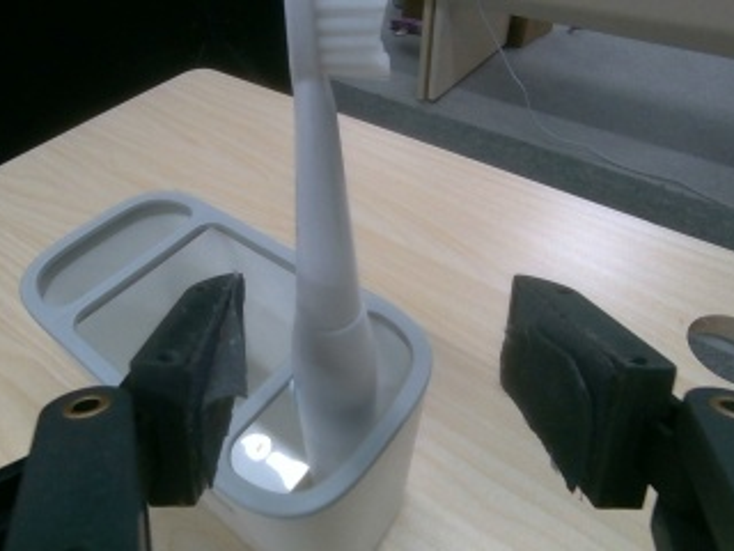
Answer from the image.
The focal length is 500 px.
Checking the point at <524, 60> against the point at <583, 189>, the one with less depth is the point at <583, 189>.
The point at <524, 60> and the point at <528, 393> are 223 cm apart.
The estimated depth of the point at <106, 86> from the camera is 103 cm.
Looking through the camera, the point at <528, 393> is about 9 cm away.
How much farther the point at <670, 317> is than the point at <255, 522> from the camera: 17 cm.
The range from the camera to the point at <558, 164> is 159 cm.
